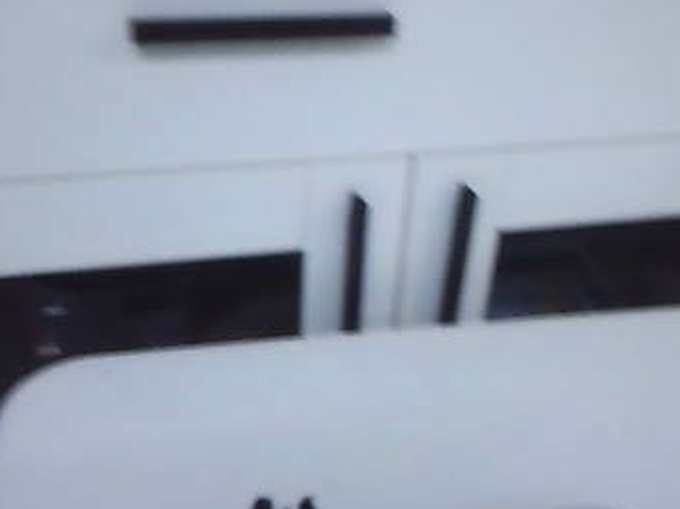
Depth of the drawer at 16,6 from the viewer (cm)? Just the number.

47.8

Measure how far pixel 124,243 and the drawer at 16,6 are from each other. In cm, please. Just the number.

16.8

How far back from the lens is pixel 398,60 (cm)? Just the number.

54.2

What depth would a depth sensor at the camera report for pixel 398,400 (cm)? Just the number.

57.2

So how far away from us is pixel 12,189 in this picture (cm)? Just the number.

54.6

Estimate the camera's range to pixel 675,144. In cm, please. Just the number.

62.6

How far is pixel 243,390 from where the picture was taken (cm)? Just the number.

57.3

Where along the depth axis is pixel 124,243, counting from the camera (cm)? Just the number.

58.6

